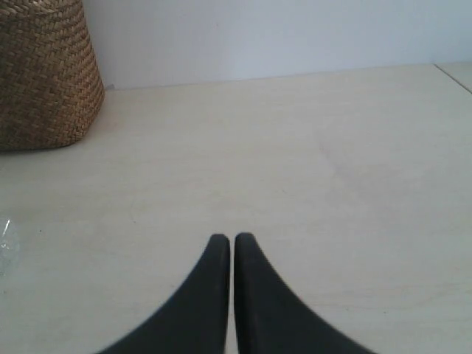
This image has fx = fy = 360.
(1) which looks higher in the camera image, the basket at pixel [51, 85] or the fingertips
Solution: The basket at pixel [51, 85]
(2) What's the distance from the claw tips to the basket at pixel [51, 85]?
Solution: Around 43.9 cm
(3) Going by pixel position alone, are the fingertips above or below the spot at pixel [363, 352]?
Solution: Above
